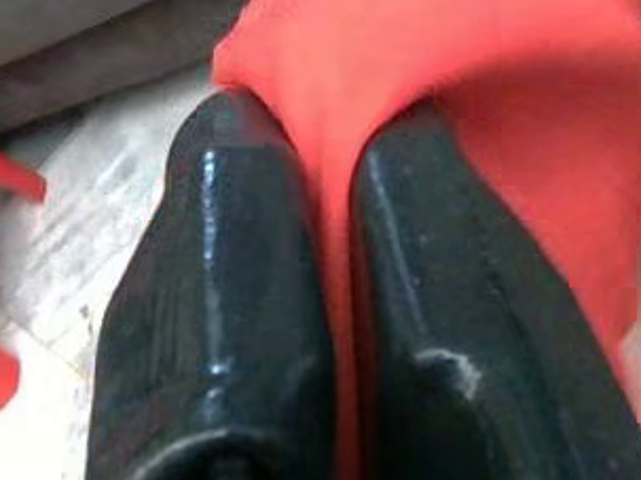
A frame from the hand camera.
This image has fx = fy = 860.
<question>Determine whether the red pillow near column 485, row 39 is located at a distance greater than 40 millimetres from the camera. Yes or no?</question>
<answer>yes</answer>
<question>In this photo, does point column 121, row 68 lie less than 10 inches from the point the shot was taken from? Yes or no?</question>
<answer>no</answer>
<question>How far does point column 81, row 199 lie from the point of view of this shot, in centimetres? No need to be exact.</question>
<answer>approx. 103 centimetres</answer>
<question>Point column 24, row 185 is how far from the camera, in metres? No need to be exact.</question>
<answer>approx. 1.04 metres</answer>
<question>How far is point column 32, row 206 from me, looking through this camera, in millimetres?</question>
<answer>approx. 1066 millimetres</answer>
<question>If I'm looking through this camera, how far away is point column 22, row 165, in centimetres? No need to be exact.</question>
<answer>approx. 111 centimetres</answer>
